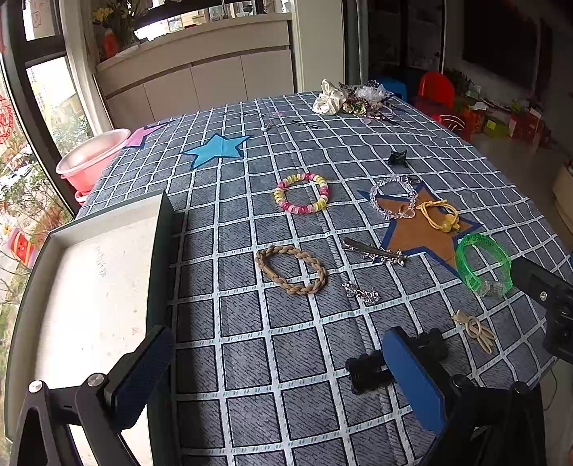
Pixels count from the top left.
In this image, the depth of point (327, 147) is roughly 14.6 in.
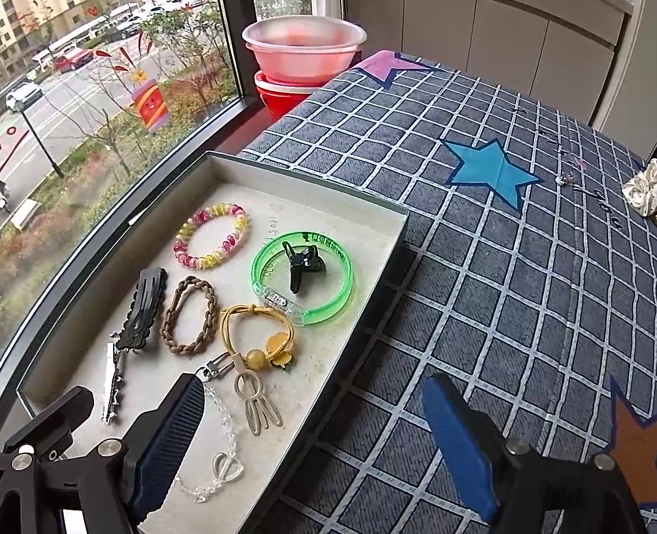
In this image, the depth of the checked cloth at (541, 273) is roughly 10.4 in.
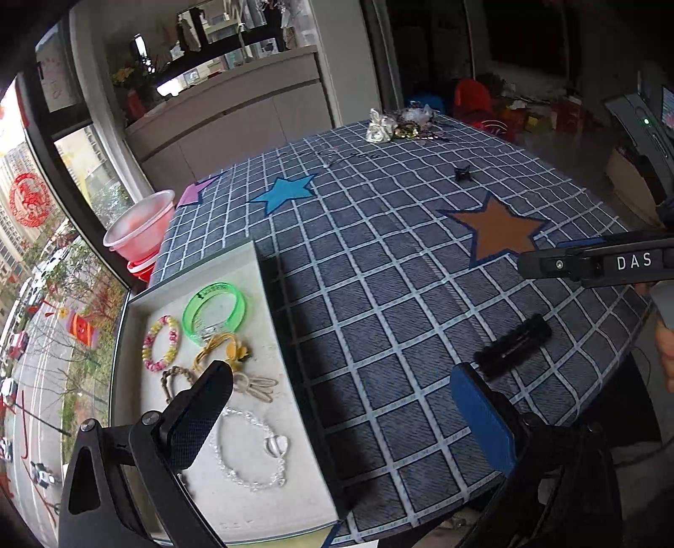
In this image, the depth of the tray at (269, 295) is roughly 9.4 in.
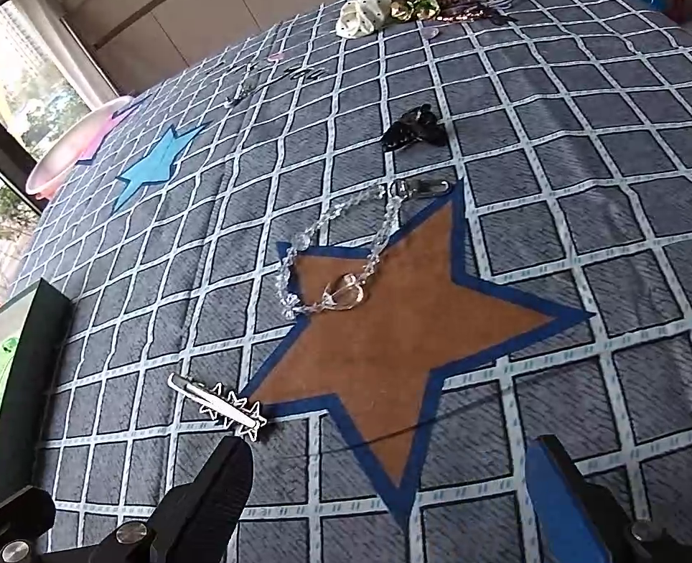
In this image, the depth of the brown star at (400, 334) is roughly 7.2 in.
